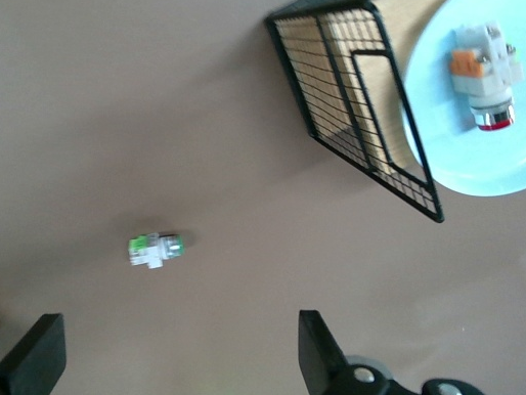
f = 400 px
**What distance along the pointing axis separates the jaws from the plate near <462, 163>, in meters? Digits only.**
0.181

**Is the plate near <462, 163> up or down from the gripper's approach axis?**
up

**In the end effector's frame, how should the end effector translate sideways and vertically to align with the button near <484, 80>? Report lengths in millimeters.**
211 right, 117 up

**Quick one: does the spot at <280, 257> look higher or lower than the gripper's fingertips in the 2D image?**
higher

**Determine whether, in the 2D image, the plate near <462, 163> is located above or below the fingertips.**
above

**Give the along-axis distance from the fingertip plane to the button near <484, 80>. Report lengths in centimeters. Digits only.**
13.3

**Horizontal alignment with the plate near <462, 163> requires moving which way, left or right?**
right

